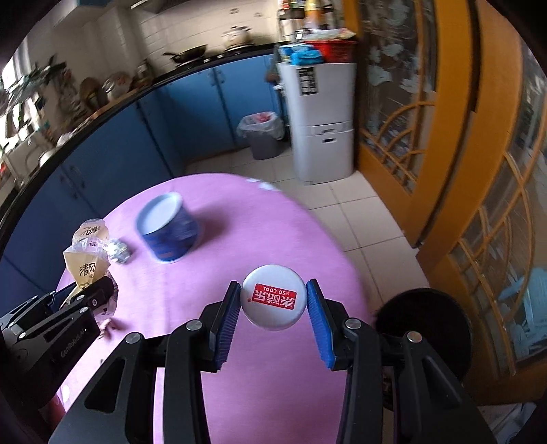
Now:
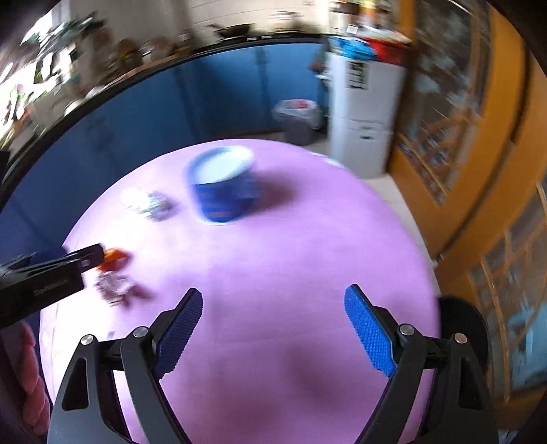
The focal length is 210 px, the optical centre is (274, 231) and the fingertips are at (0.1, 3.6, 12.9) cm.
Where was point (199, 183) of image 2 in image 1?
[145, 234]
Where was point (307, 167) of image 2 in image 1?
[241, 197]
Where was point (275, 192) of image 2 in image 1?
[212, 226]
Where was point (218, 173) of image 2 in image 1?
[158, 222]
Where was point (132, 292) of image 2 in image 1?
[109, 326]
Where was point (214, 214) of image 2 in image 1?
[163, 255]
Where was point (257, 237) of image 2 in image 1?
[198, 270]
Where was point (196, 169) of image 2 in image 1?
[142, 220]
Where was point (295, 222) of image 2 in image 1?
[227, 253]
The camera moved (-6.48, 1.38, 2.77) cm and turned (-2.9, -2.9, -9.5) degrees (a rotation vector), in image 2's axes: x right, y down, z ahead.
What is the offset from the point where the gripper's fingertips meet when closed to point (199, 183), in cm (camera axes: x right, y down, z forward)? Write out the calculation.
Match in image 1: (145, 234)
Lens distortion: too large to triangulate
Depth by eye: about 18.7 cm
Right of the camera: about -7.1 cm
Down from the camera: about -4.5 cm
From the fingertips = (right, down, depth) - fingertips = (-7.1, -4.5, 18.7) - (0.1, 3.6, 12.9) = (-7.2, -8.1, 5.8) cm
Between the fingers? no
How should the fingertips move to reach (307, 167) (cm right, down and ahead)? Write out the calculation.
Match in image 1: (241, 197)
Lens distortion: small
Corrected for the turn = (241, 197) rotated by (2.9, 2.9, 9.5) degrees = (258, 182)
Parallax in x = 258 - 307 = -49 px
Pixels from centre = 258 - 274 = -16 px
Depth = (focal length * move right - pixels from centre * move ahead) / parallax = (210 * (-6.48) - (-16) * 2.77) / (-49) = (-1360.8 - (-44.32)) / (-49) = -1316.48 / (-49) = 26.9 cm
Right of the camera: about 4.5 cm
Down from the camera: about -8.5 cm
From the fingertips = (right, down, depth) - fingertips = (4.5, -8.5, 26.9) - (0.1, 3.6, 12.9) = (4.4, -12.1, 14.0) cm
Between the fingers? no
